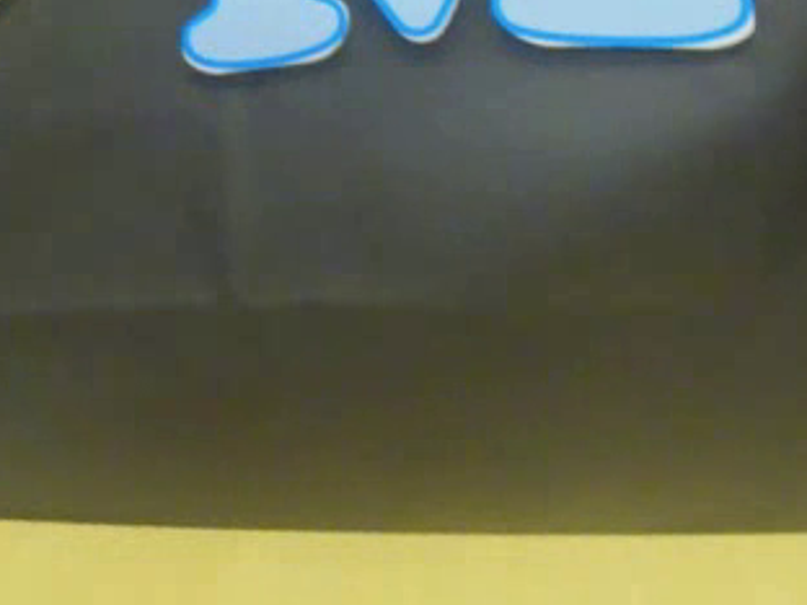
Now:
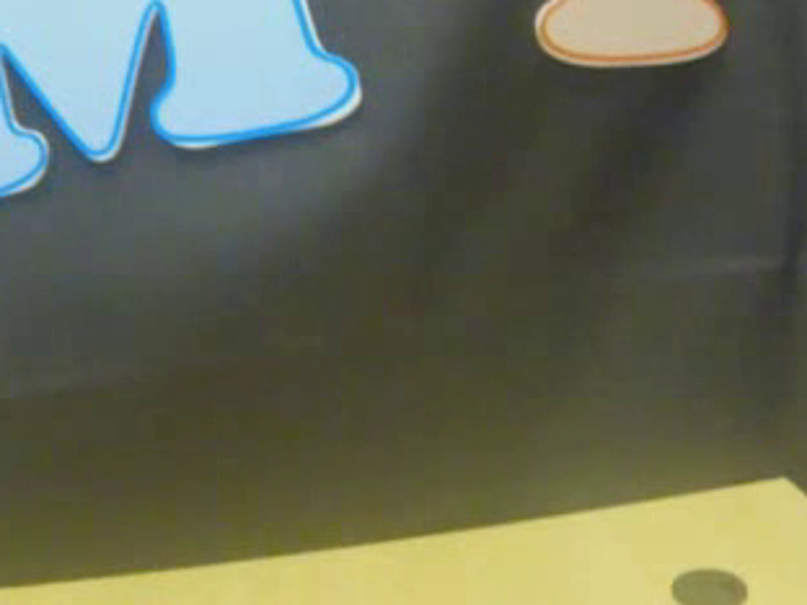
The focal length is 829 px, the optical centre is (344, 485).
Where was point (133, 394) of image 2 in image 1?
[404, 321]
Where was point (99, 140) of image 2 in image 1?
[420, 19]
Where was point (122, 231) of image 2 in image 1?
[434, 126]
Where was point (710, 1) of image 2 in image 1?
out of view
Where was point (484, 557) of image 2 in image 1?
[767, 567]
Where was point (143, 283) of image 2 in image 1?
[445, 193]
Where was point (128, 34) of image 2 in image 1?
out of view
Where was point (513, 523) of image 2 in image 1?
[791, 532]
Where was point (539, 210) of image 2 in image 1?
out of view
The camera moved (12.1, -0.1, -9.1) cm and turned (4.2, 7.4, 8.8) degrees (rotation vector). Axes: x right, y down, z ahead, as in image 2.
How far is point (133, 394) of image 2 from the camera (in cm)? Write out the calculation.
Match in image 1: (404, 321)
Lens distortion: too large to triangulate
Depth by eye ≈ 63.9 cm
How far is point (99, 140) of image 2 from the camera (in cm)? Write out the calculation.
Match in image 1: (420, 19)
Lens distortion: too large to triangulate
Depth by eye ≈ 54.5 cm
